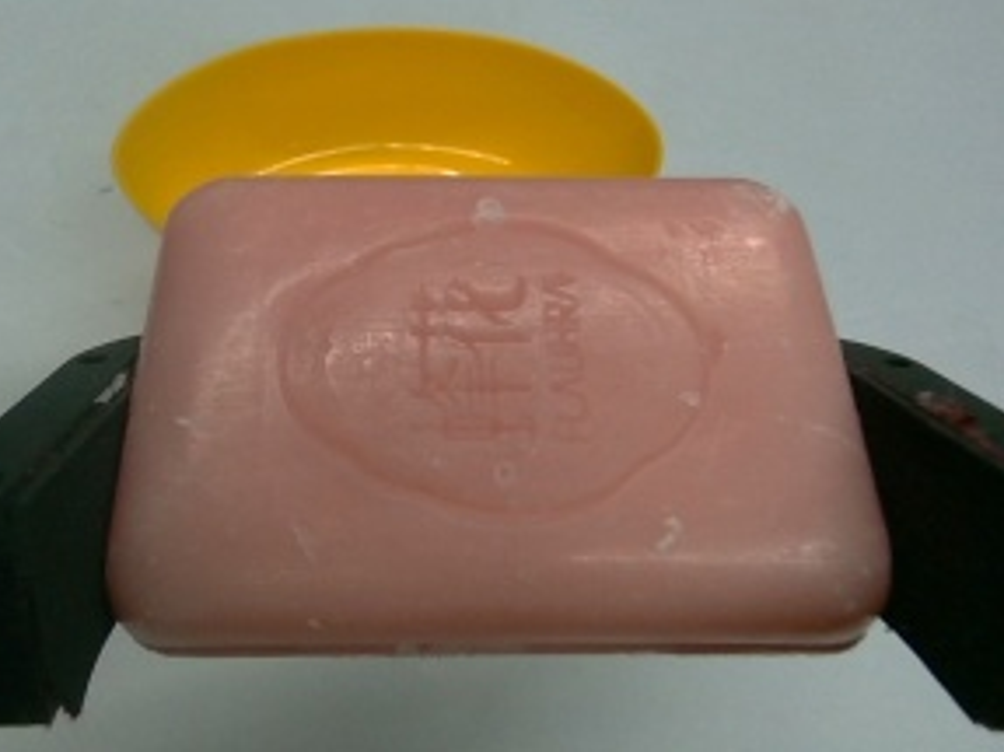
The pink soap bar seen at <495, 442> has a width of 48 millimeters.
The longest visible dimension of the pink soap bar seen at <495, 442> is 72 millimeters.
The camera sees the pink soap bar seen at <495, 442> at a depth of 72 millimeters.
